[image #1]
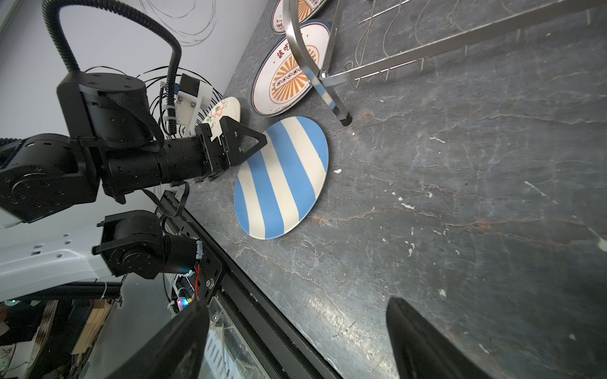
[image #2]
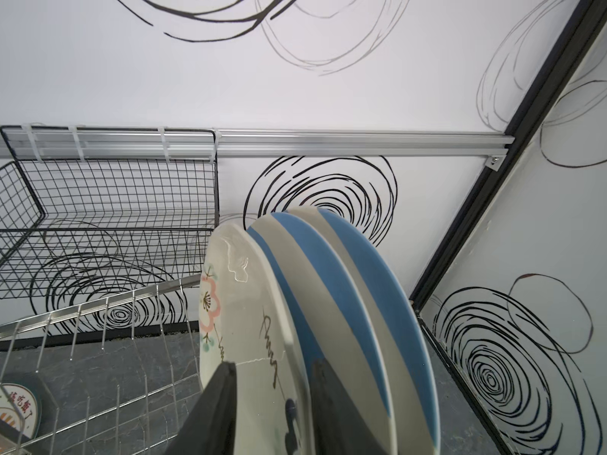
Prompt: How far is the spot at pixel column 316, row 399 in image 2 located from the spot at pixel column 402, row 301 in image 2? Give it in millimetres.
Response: 67

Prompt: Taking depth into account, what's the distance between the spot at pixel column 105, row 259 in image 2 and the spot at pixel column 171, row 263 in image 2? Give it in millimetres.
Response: 125

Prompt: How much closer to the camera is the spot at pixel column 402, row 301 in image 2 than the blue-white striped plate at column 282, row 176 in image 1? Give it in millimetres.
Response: 220

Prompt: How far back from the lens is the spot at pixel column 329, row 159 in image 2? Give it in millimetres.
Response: 458

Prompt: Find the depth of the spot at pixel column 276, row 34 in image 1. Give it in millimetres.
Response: 534

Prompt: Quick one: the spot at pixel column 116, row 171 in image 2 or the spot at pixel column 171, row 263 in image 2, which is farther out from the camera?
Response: spot at pixel column 171, row 263 in image 2

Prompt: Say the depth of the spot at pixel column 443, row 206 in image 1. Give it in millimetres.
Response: 203

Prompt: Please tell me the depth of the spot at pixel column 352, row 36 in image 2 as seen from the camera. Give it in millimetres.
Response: 353

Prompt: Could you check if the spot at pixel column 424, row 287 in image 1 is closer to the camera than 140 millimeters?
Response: Nope.

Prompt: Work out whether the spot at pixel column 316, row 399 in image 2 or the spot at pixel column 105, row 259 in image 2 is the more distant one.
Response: spot at pixel column 105, row 259 in image 2

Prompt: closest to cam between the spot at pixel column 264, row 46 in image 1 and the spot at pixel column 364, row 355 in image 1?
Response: spot at pixel column 364, row 355 in image 1

